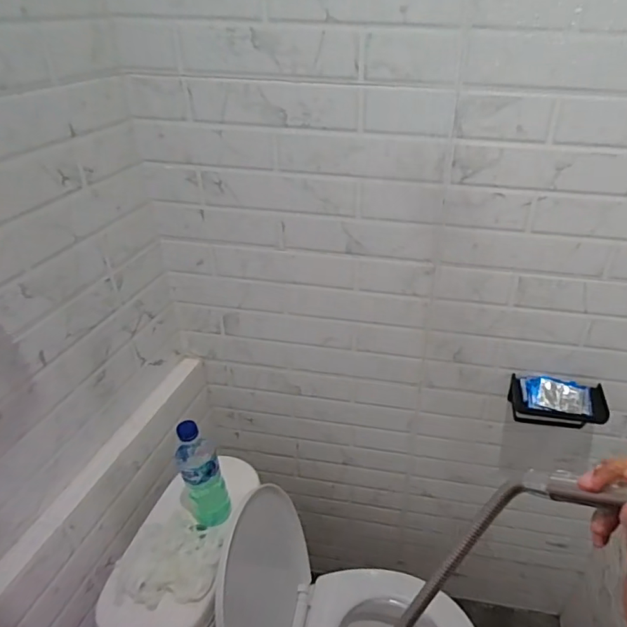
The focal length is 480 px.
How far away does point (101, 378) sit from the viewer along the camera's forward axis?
931mm

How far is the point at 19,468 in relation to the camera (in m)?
0.78

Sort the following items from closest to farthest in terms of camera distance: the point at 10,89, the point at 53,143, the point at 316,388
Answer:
the point at 10,89 → the point at 53,143 → the point at 316,388

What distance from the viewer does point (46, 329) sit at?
798mm

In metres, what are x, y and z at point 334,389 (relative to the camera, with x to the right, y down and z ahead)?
(0.056, 0.186, 1.152)

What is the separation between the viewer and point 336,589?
3.680 ft

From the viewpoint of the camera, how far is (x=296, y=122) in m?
0.84

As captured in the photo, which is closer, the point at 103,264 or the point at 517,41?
the point at 517,41

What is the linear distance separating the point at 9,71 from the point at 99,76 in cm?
17.0

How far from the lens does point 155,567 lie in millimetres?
796

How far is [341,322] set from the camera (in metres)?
1.04

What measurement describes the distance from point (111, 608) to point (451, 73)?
38.59 inches

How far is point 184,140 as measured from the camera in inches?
35.87

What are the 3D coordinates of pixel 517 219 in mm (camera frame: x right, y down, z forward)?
(361, -163, 824)

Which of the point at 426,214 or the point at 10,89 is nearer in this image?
the point at 10,89

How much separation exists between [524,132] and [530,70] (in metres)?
0.09

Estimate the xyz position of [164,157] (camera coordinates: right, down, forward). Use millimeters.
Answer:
(-273, -290, 953)

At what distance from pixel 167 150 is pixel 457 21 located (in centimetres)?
54.7

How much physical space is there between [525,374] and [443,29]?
2.176 feet

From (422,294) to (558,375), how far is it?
0.35 metres

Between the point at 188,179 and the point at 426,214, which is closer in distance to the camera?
the point at 426,214

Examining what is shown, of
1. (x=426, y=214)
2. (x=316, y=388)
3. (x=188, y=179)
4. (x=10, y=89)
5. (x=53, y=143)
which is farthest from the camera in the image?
(x=316, y=388)

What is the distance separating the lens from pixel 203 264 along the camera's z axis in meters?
1.02
